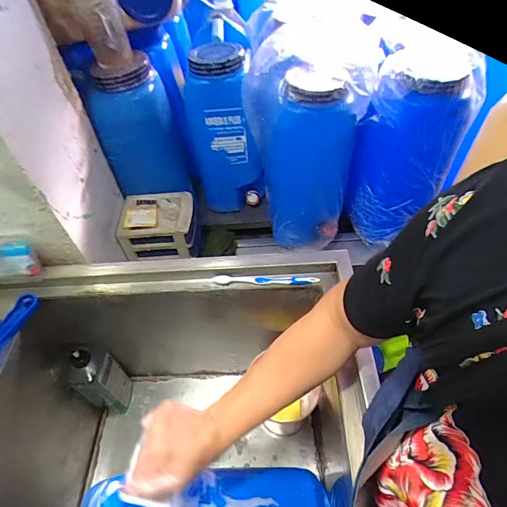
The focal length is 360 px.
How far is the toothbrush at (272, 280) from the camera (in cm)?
62.4
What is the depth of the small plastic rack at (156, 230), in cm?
87.4
